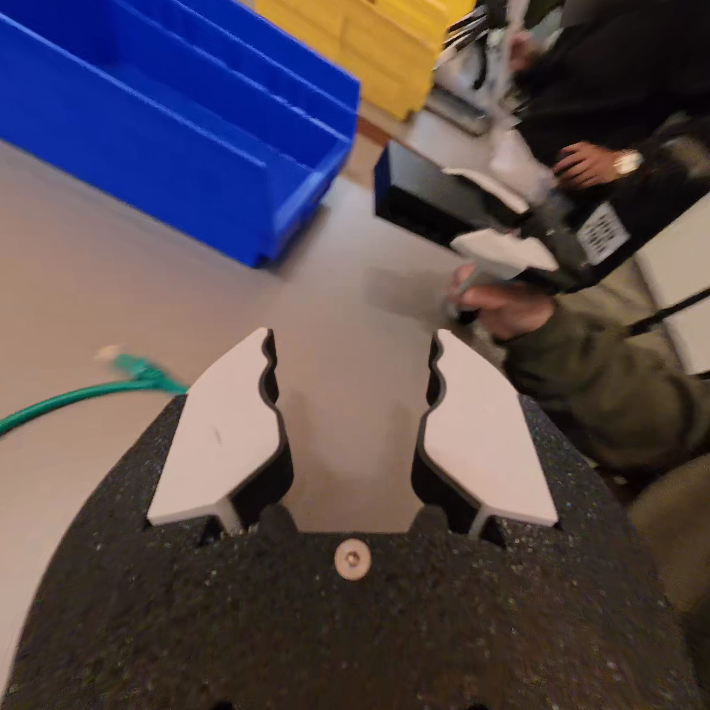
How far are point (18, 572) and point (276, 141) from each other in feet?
1.39

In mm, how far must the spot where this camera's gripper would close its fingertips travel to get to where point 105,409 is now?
161

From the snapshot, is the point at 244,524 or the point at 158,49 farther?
the point at 158,49

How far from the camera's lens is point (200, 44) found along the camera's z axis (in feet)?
1.02

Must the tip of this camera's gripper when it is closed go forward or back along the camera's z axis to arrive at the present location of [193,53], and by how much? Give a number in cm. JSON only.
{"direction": "forward", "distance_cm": 17.3}

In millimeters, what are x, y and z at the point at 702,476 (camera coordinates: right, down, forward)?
(290, 102, 249)

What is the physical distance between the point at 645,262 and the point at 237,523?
13.132ft

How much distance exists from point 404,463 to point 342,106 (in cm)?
36.4

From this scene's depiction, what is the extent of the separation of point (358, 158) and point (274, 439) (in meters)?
0.47

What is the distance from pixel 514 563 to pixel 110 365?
235 millimetres

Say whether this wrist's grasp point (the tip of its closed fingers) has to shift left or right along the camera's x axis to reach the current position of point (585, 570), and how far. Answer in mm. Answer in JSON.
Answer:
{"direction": "right", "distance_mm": 40}

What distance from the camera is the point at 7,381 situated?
0.17 meters

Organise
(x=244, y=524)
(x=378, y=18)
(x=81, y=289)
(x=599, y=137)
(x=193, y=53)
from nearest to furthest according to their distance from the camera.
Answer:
(x=244, y=524)
(x=81, y=289)
(x=193, y=53)
(x=378, y=18)
(x=599, y=137)

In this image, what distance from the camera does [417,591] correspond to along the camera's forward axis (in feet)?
0.15

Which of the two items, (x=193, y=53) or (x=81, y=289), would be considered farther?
(x=193, y=53)

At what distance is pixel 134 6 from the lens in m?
0.30

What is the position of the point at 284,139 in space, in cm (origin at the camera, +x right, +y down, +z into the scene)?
(-8.4, -25.6, 35.4)

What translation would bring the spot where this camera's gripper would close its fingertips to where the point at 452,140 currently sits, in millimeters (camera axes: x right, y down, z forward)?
(187, -399, 427)

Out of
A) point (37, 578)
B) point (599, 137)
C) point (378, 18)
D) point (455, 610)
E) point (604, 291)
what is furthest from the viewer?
point (604, 291)

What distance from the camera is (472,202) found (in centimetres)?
21.5

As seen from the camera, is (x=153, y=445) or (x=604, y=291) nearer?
(x=153, y=445)

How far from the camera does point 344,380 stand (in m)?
0.25

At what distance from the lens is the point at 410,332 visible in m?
0.31

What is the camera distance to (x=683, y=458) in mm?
297

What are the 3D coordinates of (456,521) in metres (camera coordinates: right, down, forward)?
(0.023, 0.038, 0.067)

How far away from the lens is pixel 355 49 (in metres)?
0.45

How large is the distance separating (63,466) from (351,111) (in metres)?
0.39
